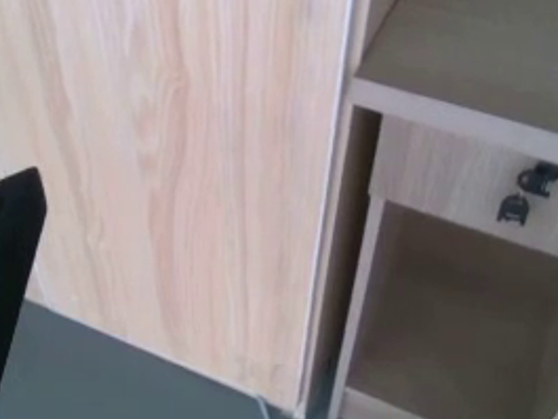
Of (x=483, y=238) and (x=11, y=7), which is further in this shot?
(x=483, y=238)

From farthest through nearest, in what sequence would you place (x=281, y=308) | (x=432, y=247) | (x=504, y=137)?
1. (x=432, y=247)
2. (x=281, y=308)
3. (x=504, y=137)

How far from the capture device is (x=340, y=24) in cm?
54.7

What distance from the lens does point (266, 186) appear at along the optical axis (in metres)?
0.712

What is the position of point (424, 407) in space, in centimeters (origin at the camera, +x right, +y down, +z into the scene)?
(21.3, 29.2, 101.3)

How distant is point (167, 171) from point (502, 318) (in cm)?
63.2

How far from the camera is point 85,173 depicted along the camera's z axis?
816 mm

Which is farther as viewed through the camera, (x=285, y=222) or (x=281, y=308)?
(x=281, y=308)

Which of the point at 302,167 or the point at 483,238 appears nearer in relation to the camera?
the point at 302,167

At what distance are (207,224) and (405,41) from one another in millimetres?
310

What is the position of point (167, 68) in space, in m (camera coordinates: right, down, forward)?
(-0.106, -0.133, 0.647)

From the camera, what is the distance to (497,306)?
44.11 inches

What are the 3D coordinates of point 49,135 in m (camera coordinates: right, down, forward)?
(-0.270, -0.086, 0.793)

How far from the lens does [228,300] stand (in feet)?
2.935

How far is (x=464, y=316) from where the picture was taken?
43.52 inches

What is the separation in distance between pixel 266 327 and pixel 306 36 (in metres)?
0.453

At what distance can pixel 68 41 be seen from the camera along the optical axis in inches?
26.36

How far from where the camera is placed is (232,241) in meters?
0.798

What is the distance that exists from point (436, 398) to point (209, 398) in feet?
1.201

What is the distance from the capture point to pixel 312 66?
0.585 metres

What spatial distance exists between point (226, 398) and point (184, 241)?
0.405m

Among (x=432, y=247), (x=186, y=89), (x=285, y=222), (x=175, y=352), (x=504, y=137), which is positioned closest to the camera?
(x=504, y=137)

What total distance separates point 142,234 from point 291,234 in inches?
8.56
